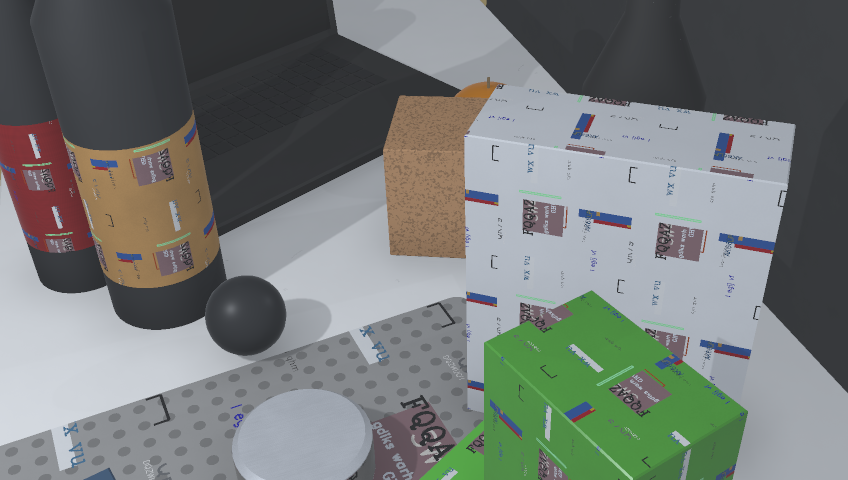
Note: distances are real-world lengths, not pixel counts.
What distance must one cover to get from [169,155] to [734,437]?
15.96 inches

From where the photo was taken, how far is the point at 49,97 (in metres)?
0.669

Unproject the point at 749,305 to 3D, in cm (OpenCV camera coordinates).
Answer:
(17.4, 3.5, 52.0)

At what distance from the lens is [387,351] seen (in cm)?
69.5

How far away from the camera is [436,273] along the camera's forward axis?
2.512 ft

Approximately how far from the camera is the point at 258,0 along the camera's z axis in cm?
102.4

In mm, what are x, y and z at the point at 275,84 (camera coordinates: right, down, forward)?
(-154, -161, 1009)

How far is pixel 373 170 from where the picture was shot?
2.926ft

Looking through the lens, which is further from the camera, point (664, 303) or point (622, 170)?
point (664, 303)

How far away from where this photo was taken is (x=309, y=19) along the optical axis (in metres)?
1.077

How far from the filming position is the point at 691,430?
41.2cm

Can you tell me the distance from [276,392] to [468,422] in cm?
13.4

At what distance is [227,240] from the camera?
81.1 cm

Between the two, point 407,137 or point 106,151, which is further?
point 407,137

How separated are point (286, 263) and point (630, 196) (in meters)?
0.354

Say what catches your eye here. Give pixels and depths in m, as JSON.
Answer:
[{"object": "ball", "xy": [245, 315], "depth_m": 0.661}]

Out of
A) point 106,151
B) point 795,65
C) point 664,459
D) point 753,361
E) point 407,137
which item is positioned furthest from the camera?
point 795,65

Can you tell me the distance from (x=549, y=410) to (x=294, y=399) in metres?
0.227
